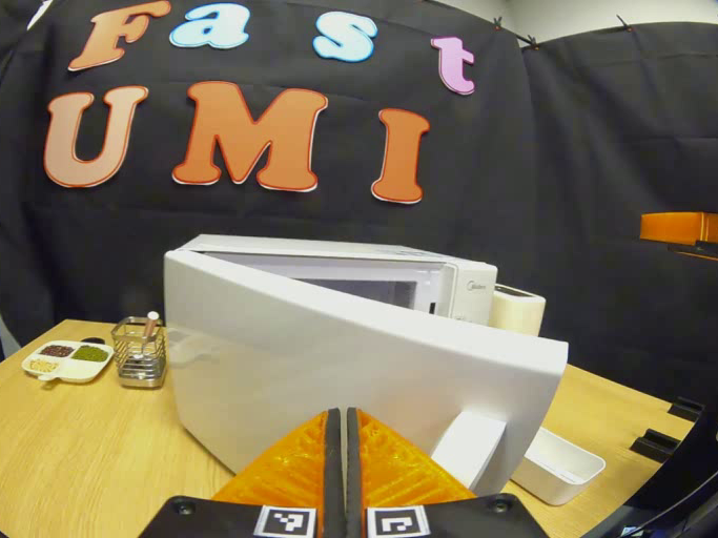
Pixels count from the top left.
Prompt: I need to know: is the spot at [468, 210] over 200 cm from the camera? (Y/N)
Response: N

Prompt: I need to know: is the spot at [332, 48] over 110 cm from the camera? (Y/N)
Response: N

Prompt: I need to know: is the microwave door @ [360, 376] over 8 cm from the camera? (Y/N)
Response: Y

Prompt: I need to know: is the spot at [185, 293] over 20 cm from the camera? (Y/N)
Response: Y

